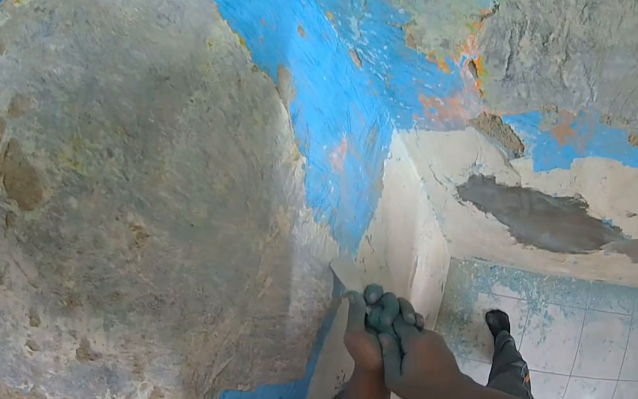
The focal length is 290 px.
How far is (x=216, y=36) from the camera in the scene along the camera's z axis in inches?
7.29

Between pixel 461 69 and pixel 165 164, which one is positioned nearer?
pixel 165 164

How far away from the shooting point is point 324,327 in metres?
0.345

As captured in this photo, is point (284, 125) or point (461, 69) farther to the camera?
point (461, 69)

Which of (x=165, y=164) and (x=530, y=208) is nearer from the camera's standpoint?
(x=165, y=164)

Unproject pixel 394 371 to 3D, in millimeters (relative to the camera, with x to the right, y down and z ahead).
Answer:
(82, 183, 263)

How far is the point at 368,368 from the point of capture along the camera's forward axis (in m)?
0.286

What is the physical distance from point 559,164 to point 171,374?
581mm

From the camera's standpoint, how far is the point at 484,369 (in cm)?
95.7

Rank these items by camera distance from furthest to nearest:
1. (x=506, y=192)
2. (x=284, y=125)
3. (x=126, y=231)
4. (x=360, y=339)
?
(x=506, y=192) → (x=360, y=339) → (x=284, y=125) → (x=126, y=231)

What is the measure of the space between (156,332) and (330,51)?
325mm

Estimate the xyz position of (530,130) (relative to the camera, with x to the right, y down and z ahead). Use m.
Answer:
(0.309, -0.111, 0.335)

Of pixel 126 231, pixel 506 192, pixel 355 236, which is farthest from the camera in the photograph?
pixel 506 192

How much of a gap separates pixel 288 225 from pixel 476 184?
454 millimetres

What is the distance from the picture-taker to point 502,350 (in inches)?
32.11

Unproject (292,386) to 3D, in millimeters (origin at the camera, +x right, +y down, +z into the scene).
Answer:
(-32, 222, 294)

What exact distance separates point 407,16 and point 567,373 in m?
1.530

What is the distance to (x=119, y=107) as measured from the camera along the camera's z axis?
0.135 metres

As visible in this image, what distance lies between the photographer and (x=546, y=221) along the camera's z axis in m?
0.556

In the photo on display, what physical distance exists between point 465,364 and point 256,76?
4.433 feet

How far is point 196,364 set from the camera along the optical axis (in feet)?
0.608

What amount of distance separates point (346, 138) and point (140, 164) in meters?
0.249

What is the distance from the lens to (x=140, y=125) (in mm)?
149
